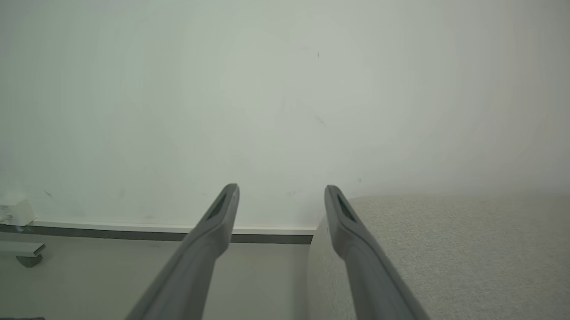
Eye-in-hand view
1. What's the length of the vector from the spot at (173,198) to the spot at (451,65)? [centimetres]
Somewhere around 87.4 cm.
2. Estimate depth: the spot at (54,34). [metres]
The depth is 0.502 m.
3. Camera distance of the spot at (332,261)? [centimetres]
Somewhere near 33.7 cm.
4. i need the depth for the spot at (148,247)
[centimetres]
Close to 75.2 cm.
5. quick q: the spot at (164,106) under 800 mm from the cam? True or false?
True.
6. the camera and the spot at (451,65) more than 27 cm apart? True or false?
True.
